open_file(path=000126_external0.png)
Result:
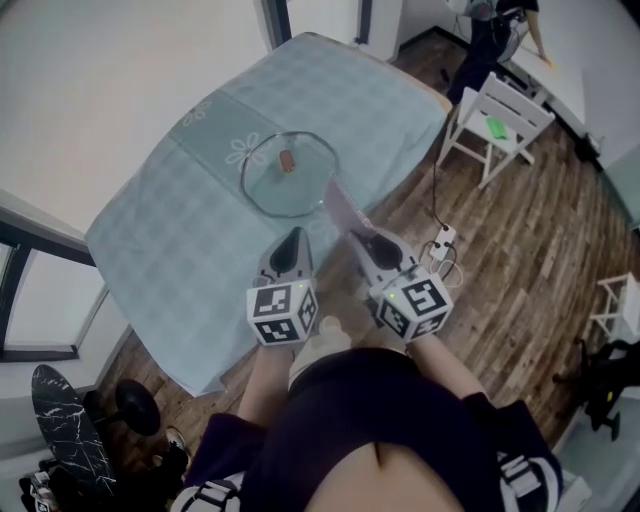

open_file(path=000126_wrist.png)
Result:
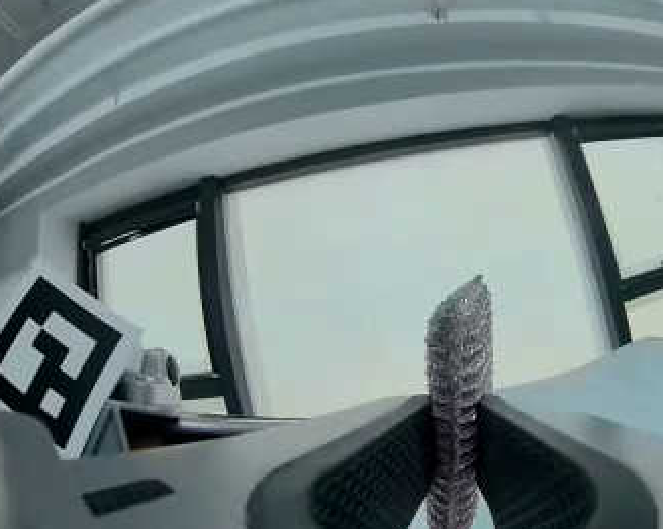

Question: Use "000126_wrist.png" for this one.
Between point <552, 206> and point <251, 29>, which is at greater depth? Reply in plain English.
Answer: That's point <552, 206>.

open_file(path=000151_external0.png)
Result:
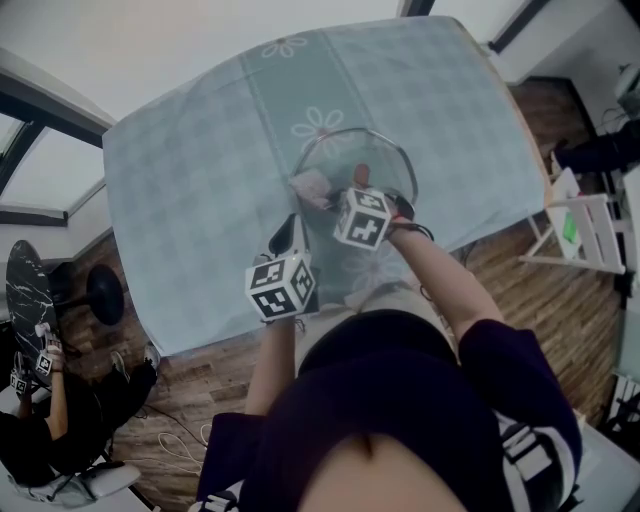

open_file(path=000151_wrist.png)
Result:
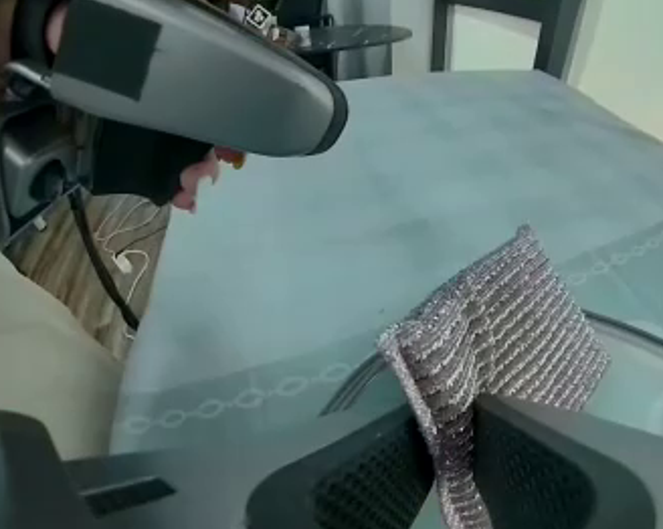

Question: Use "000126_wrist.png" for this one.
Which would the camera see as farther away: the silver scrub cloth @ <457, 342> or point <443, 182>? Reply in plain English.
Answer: I think point <443, 182>.

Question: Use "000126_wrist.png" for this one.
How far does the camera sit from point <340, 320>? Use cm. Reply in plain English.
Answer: Roughly 133.3 cm from the viewpoint.

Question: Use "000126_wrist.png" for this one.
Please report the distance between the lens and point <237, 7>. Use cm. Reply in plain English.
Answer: 82.8 cm from the camera.

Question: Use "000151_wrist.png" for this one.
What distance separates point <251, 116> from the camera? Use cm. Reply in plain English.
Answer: Roughly 7.8 cm from the viewpoint.

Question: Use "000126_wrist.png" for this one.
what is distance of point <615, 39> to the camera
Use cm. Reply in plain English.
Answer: I'd estimate 75.8 cm.

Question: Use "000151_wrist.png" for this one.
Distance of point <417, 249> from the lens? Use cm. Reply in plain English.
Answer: 24.3 cm.

